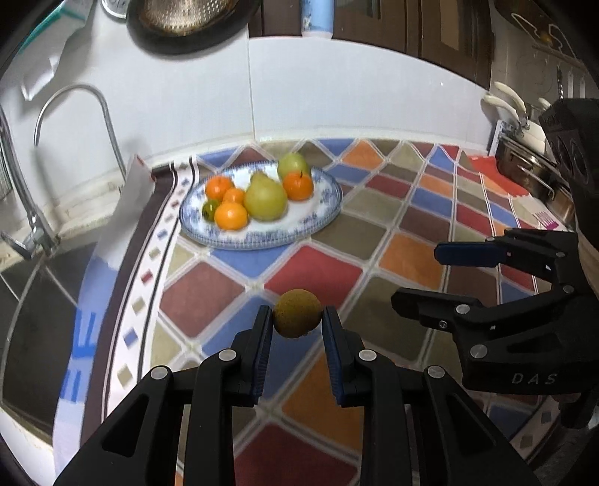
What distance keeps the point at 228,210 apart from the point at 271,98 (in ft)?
0.822

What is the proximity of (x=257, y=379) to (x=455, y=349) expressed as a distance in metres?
0.166

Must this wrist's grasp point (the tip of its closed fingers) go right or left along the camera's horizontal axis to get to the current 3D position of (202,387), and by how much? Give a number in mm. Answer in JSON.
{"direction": "left", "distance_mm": 30}

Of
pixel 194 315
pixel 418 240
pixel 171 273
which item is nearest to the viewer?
pixel 194 315

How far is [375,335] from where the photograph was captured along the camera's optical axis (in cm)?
16.3

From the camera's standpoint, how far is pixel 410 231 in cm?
25.5

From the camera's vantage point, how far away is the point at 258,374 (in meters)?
0.076

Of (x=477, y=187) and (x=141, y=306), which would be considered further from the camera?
(x=477, y=187)

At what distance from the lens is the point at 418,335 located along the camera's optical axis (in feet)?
0.523

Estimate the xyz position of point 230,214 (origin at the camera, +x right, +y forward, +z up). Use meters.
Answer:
(-0.072, 0.240, 0.043)

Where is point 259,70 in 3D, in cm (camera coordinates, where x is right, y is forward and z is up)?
(-6.4, 29.6, 31.4)

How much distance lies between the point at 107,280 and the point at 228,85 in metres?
0.354

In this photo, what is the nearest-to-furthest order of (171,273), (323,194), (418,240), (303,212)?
1. (171,273)
2. (418,240)
3. (303,212)
4. (323,194)

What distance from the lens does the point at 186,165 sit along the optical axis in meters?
0.349

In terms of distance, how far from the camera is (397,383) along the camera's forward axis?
0.062 m

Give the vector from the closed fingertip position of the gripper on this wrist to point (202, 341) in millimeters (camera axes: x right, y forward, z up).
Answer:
(-74, 30, -34)

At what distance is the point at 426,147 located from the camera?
43.2 centimetres

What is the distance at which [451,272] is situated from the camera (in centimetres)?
20.6

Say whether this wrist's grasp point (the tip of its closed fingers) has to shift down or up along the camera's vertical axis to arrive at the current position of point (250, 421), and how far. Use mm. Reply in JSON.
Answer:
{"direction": "down", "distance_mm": 74}

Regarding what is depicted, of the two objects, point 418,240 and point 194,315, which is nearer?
point 194,315

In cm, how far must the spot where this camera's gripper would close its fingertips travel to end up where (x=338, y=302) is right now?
6.7

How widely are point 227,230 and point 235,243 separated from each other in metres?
0.029

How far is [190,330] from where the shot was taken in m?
0.168

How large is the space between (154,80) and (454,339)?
0.488m

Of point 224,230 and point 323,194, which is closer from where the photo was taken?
point 224,230

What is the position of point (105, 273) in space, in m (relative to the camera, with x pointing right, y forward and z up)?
(-0.251, 0.223, -0.025)

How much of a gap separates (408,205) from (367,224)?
0.091 metres
